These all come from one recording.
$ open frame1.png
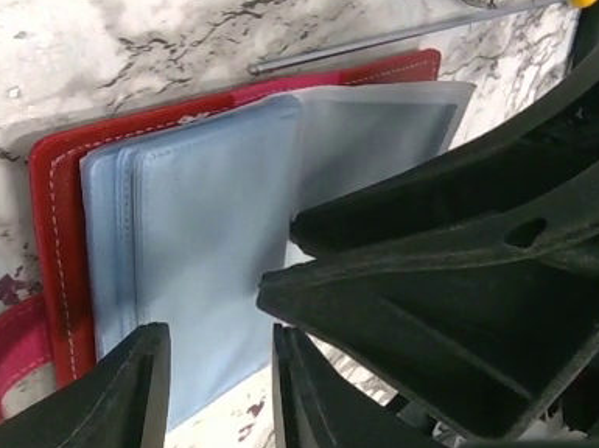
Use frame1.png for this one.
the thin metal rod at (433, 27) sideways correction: 0.075 meters right
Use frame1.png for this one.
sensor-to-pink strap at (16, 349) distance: 0.149 meters
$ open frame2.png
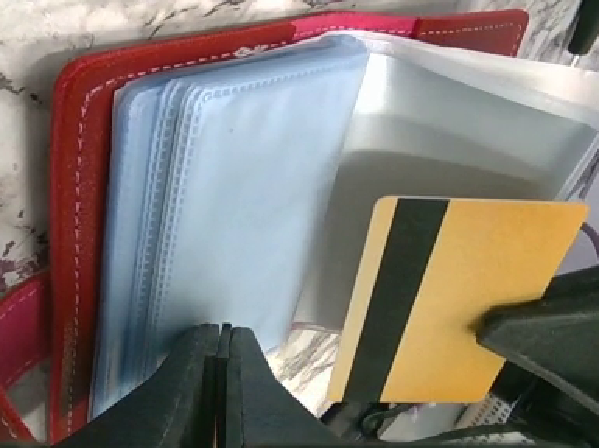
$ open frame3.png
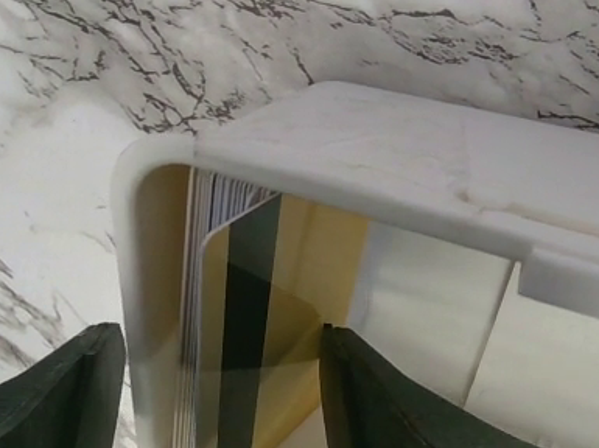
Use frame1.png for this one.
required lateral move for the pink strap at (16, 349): Left
